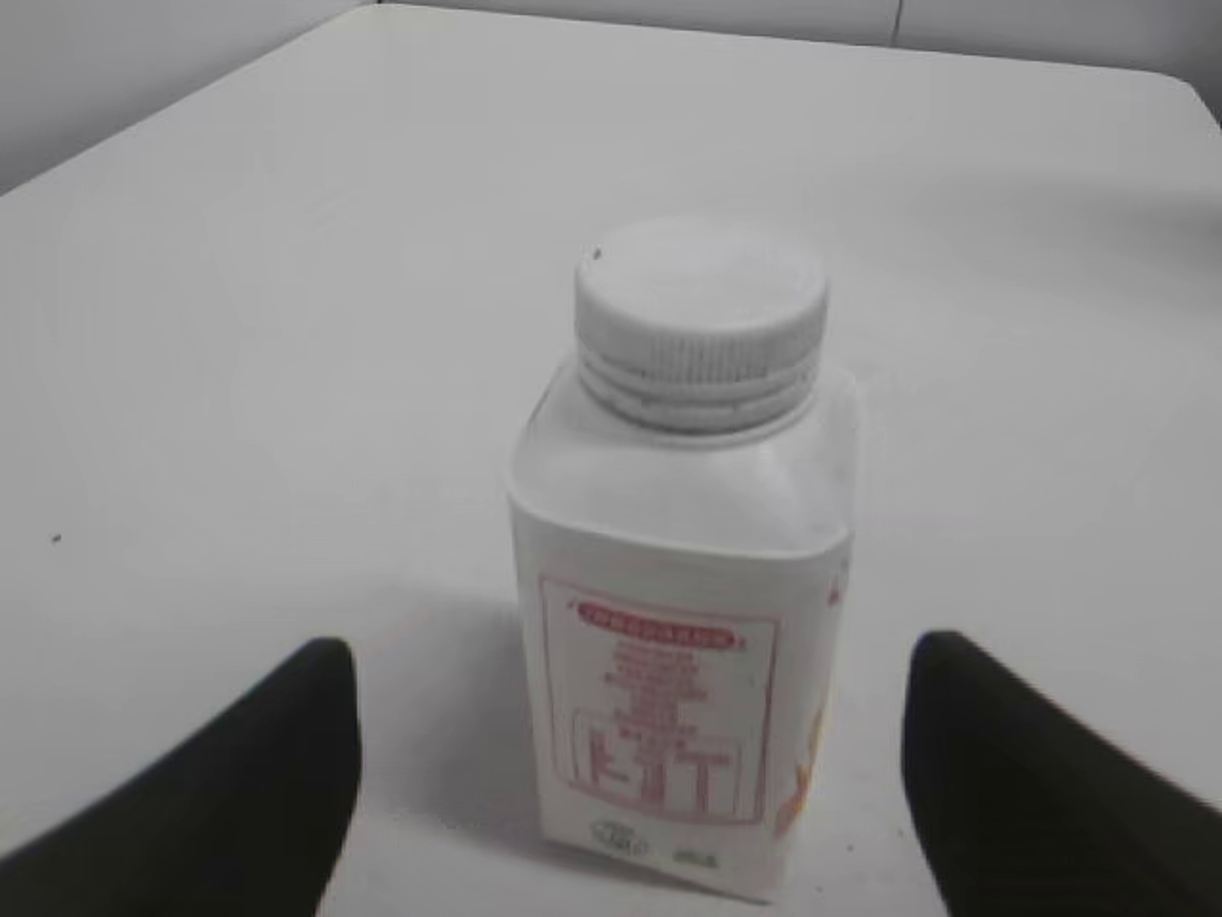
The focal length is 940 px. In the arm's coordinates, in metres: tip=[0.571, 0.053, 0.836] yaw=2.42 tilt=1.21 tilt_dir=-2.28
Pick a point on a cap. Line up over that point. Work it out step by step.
Cap: at (701, 308)
Spot straight below the gripper: below the picture
Offset right in the picture: about 0.010 m
Offset up in the picture: about 0.040 m
Picture right, in the arm's axes = (cos(yaw), sin(yaw)) = (cos(2.42), sin(2.42)) = (-0.751, 0.661)
Picture up, in the arm's axes = (-sin(yaw), cos(yaw)) = (-0.661, -0.751)
Move = offset right * picture right + offset up * picture up = 0.010 * (-0.751, 0.661) + 0.040 * (-0.661, -0.751) = (-0.034, -0.023) m
New position = tip + move = (0.571, 0.053) + (-0.034, -0.023) = (0.537, 0.030) m
Length of the move = sqrt((-0.034)^2 + (-0.023)^2) = 0.041 m
Lined up already (within 0.02 m)? 0.041 >= 0.02, so no
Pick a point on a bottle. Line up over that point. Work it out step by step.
Bottle: at (678, 669)
Spot straight below the gripper: below the picture
Offset right in the picture: about 0.007 m
Offset up in the picture: about 0.018 m
Picture right, in the arm's axes = (cos(yaw), sin(yaw)) = (cos(2.42), sin(2.42)) = (-0.751, 0.661)
Picture up, in the arm's axes = (-sin(yaw), cos(yaw)) = (-0.661, -0.751)
Move = offset right * picture right + offset up * picture up = 0.007 * (-0.751, 0.661) + 0.018 * (-0.661, -0.751) = (-0.017, -0.009) m
New position = tip + move = (0.571, 0.053) + (-0.017, -0.009) = (0.554, 0.044) m
Length of the move = sqrt((-0.017)^2 + (-0.009)^2) = 0.019 m
Lined up already (within 0.02 m)? 0.019 < 0.02, so yes
